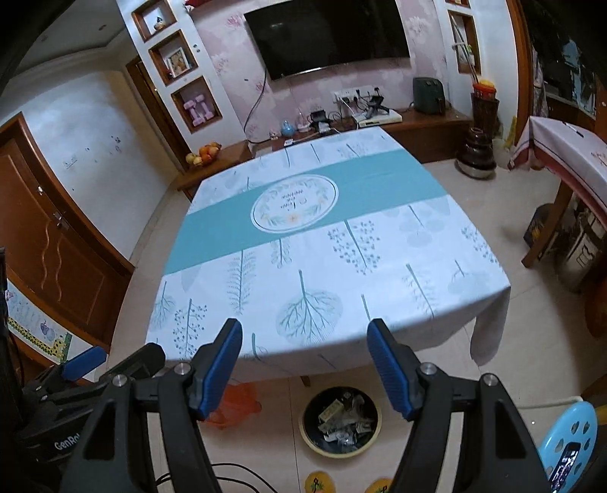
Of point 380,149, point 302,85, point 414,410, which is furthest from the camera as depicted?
point 302,85

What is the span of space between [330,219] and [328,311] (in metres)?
0.19

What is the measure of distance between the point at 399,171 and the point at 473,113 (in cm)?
169.8

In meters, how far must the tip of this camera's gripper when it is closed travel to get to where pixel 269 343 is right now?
0.20

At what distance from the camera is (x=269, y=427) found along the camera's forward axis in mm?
767

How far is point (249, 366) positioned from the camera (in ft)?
1.09

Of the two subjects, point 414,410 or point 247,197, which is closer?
point 414,410

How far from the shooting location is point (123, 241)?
70.57 inches

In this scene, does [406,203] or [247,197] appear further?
[247,197]

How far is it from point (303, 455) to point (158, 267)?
174.0cm

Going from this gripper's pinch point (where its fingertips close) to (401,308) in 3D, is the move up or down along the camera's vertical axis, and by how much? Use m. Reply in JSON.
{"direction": "down", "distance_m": 0.027}

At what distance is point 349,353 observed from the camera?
321 mm

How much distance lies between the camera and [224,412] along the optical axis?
74.9cm

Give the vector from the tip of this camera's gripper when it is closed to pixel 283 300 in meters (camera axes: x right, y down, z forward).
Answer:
(-0.032, 0.023, 0.220)

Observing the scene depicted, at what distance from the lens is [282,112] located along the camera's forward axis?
1.50 metres

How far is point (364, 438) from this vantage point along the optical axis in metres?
0.56

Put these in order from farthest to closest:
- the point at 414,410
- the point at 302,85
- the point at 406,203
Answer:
the point at 302,85, the point at 406,203, the point at 414,410

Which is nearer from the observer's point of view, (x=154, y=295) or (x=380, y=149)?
(x=380, y=149)

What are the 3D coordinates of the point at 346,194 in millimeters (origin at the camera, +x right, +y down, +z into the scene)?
(87, -139, 466)

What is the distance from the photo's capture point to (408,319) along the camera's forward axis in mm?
274

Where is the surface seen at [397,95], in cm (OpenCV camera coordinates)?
(74.1, -132.9, 140.5)

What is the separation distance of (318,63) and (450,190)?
1266mm

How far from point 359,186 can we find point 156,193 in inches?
110.82

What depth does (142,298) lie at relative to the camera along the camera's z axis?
1511 mm

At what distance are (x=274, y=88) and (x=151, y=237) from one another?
1.88 meters

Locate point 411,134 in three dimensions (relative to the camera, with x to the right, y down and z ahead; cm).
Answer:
(74.0, -87.7, 131.4)

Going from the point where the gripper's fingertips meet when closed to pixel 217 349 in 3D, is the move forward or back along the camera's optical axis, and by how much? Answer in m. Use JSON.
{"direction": "back", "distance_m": 0.037}
